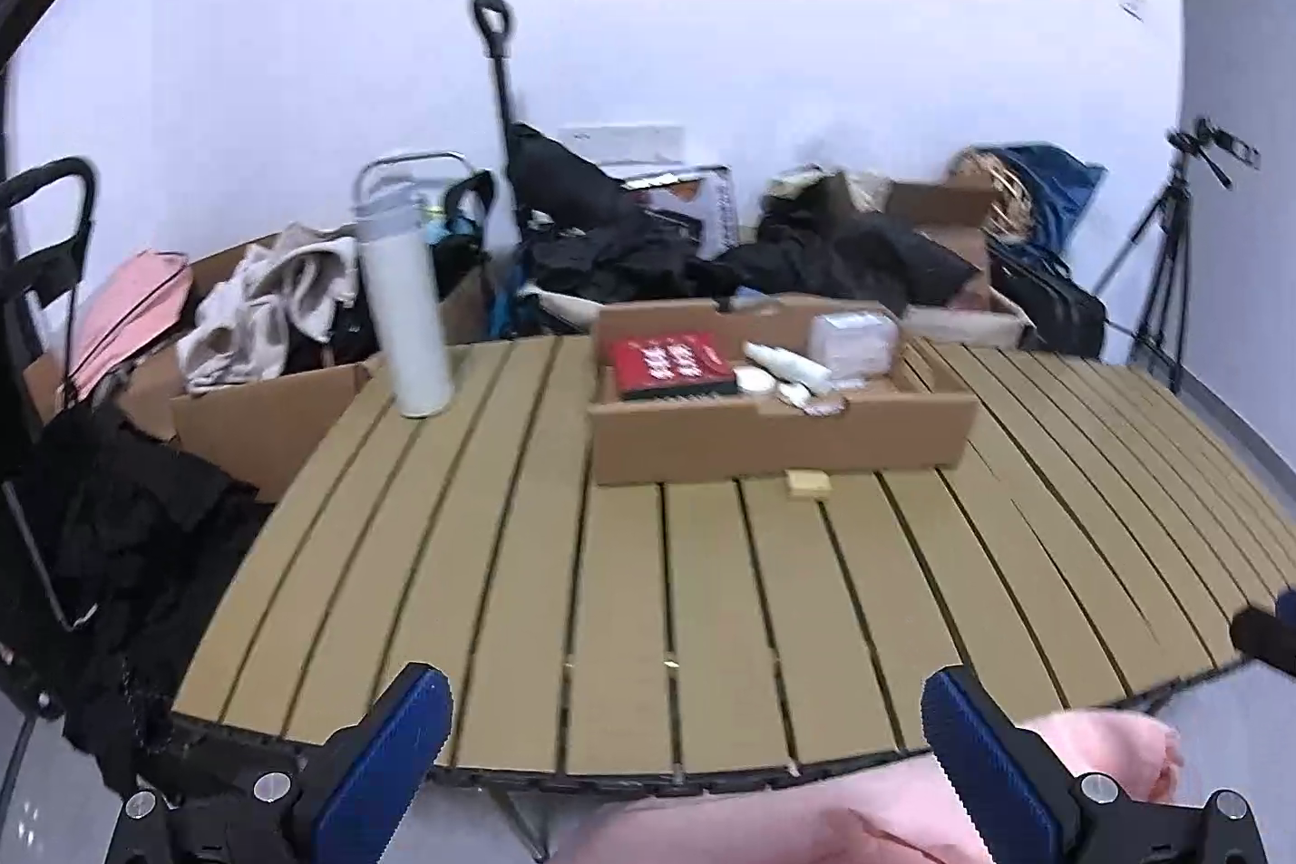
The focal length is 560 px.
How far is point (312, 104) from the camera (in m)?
0.764
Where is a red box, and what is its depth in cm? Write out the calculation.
Position in the image: (671, 364)
Edges: (611, 370), (729, 363)
Apparent size = √((729 - 611)² + (370 - 363)²) = 118 px
Real size ≈ 10.6 cm
Depth = focal length · real size / apparent size = 560 · 10.6 / 118 = 50.3 cm
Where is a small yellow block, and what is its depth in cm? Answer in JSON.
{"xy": [807, 484], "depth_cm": 40.5}
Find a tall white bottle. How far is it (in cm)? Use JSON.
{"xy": [405, 312], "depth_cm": 43.9}
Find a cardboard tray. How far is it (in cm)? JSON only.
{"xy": [780, 443], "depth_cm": 40.7}
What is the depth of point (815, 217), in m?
0.878
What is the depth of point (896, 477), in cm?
43.0
